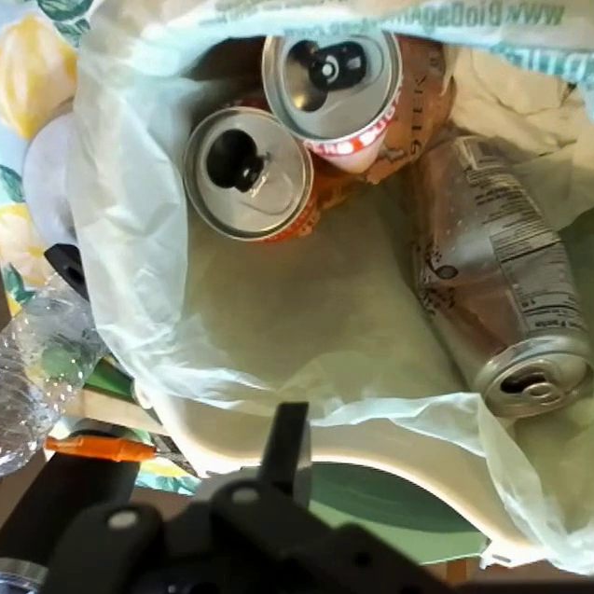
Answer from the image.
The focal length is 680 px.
### Let me know whether the crushed silver can located at x=496, y=290 exceeds 10cm in width.
Options: No | Yes
No

### Camera distance of the crushed silver can located at x=496, y=290?
Options: 61.7cm | 32.1cm
32.1cm

